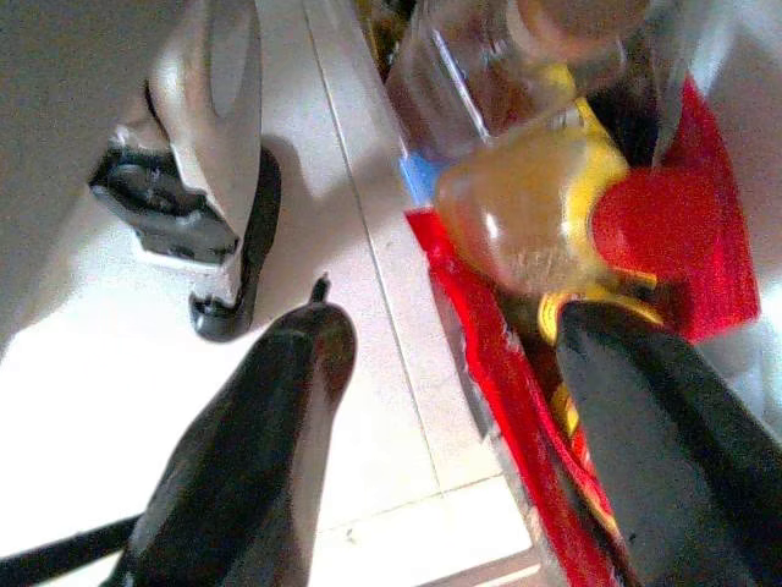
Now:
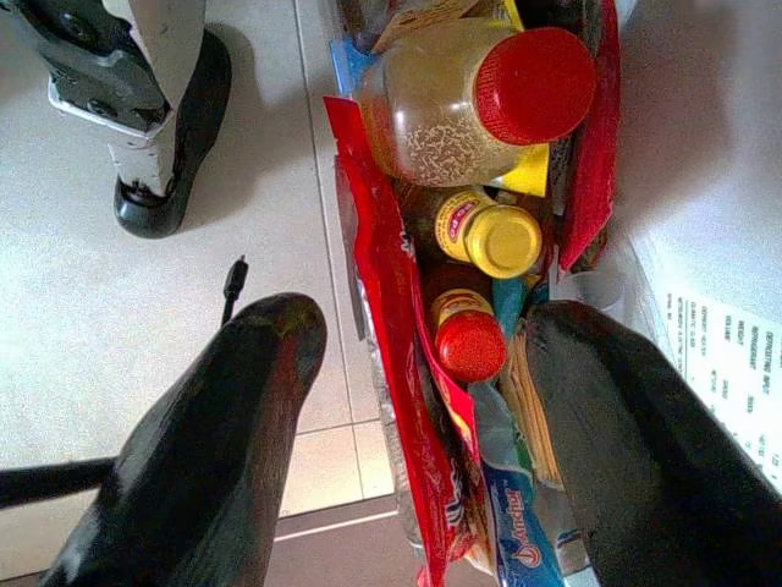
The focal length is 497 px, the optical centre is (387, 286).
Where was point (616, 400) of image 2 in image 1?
on the gripper
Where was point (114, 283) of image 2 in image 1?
[194, 388]
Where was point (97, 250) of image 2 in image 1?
[175, 360]
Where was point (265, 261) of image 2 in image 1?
hidden
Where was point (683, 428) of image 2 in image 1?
on the gripper
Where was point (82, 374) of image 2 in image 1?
hidden
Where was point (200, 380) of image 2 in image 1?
on the gripper
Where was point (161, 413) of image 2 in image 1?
on the gripper
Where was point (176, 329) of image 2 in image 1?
hidden
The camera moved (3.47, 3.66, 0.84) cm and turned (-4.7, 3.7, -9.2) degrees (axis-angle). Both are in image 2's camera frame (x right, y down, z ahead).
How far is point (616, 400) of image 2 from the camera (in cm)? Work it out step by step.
In image 1: it moves with the camera, so can't triangulate
Estimated depth ≈ 6.8 cm
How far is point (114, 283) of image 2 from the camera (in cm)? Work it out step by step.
In image 1: (194, 388)
Lens distortion: small
Corrected for the turn = (194, 388) rotated by (4.7, -3.7, 9.2) degrees = (148, 313)
Parallax in x = 148 − 114 = 34 px
Pixels from centre = 148 − 387 = -239 px
Depth = (focal length × move right − pixels from centre × move ahead) / parallax = (497 × 3.47 − (-239) × 0.84) / 34 = (1724.59 − (-200.76)) / 34 = 1925.35 / 34 = 56.6 cm
